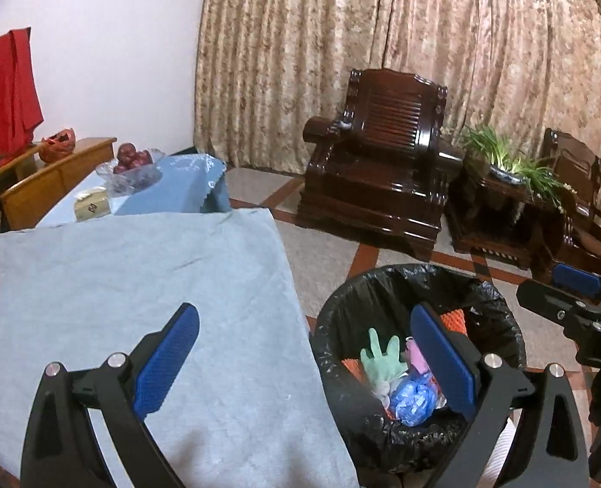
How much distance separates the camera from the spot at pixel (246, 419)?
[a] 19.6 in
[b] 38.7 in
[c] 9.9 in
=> [c] 9.9 in
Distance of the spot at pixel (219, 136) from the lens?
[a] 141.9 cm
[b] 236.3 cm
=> [b] 236.3 cm
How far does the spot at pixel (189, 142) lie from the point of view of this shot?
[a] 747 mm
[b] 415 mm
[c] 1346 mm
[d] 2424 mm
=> [d] 2424 mm
